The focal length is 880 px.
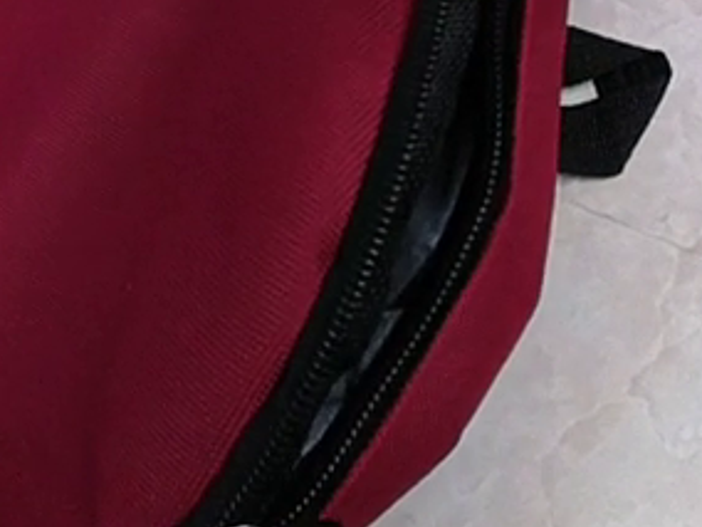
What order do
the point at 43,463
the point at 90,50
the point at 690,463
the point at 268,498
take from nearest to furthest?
the point at 268,498
the point at 43,463
the point at 90,50
the point at 690,463

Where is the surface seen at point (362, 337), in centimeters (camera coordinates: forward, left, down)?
(13.6, -0.2, 1.2)

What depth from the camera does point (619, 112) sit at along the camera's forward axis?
228 millimetres

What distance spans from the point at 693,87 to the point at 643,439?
11.0 cm

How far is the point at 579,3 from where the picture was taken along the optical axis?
269mm

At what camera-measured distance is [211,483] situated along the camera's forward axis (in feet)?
0.457

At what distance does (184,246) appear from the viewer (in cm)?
15.9

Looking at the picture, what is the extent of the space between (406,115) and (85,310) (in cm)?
7.6

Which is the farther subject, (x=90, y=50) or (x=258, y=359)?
(x=90, y=50)

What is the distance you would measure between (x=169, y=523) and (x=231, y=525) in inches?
0.61

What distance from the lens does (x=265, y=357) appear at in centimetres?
14.1

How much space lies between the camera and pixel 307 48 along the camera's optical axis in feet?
0.512

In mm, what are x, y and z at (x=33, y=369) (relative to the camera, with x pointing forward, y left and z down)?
(172, 65, 23)

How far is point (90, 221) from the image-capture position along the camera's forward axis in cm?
17.4

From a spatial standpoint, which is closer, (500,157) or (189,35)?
(500,157)

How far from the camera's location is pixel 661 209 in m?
0.239

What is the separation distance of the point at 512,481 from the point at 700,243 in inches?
3.35

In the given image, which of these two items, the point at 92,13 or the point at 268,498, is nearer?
the point at 268,498

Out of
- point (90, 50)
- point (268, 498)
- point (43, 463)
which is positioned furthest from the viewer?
point (90, 50)

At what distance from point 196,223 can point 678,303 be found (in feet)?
0.453

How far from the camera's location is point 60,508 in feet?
0.523

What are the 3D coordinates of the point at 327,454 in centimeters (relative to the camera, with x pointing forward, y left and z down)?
(13.6, 0.4, 3.0)
